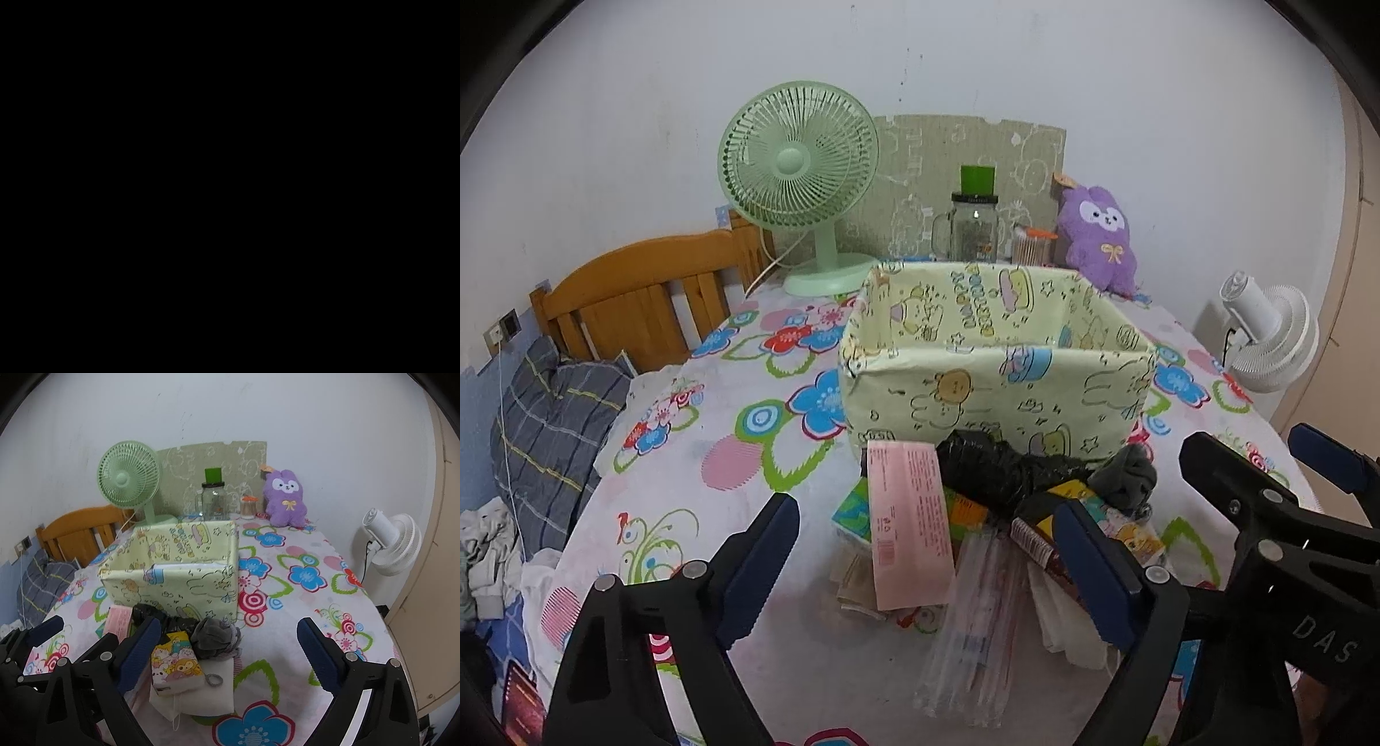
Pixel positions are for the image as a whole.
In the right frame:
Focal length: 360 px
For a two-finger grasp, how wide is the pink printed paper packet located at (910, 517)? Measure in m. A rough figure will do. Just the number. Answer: 0.04
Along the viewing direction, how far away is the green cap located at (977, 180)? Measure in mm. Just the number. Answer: 448
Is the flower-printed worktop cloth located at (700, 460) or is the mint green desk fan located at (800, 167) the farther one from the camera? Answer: mint green desk fan
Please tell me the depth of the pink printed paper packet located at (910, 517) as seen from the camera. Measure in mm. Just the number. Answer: 174
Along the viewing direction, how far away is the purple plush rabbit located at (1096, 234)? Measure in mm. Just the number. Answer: 500
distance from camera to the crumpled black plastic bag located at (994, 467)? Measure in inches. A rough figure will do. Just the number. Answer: 8
